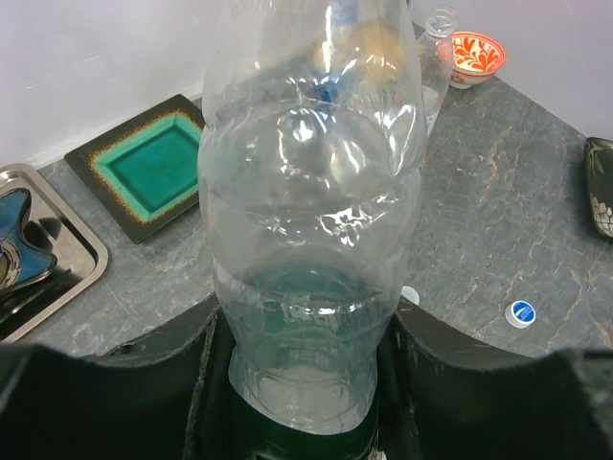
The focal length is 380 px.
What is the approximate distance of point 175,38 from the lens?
586mm

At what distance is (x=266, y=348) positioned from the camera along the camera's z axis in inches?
3.17

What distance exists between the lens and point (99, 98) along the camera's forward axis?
1.885 feet

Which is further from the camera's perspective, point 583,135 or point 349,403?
point 583,135

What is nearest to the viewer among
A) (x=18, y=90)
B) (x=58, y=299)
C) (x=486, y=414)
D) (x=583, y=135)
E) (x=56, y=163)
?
(x=486, y=414)

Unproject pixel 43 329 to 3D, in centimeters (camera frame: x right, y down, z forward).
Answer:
(-31.7, 11.5, 43.7)

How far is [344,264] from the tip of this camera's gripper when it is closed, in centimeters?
7.5

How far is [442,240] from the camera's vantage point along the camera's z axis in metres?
0.511

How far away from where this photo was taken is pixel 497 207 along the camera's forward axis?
1.775 feet

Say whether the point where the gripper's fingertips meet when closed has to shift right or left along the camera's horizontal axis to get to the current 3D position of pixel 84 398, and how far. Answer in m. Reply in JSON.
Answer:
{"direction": "left", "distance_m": 0.025}

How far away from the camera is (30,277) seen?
43.4cm

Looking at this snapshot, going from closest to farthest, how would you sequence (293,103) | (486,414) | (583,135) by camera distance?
(486,414)
(293,103)
(583,135)

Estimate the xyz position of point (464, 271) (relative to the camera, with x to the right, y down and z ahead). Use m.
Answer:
(0.198, 0.053, 0.487)

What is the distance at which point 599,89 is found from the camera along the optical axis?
2.022ft

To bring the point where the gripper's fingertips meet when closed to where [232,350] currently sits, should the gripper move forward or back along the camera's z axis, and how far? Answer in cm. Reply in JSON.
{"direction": "back", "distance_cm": 4.3}

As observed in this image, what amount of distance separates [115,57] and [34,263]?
316 millimetres

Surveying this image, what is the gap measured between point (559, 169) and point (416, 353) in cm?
63.7

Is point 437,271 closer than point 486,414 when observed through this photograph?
No

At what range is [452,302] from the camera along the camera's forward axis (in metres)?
0.465

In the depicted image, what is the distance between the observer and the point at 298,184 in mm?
72

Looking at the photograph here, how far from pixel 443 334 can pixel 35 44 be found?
2.008ft

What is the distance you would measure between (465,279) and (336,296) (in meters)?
0.451

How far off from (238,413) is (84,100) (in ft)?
2.026

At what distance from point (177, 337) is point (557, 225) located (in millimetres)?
585

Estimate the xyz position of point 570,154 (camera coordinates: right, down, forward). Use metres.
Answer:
(0.416, -0.123, 0.597)

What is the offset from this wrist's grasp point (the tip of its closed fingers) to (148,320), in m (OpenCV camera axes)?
(-0.194, 0.088, 0.296)

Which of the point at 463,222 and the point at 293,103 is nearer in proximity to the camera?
the point at 293,103
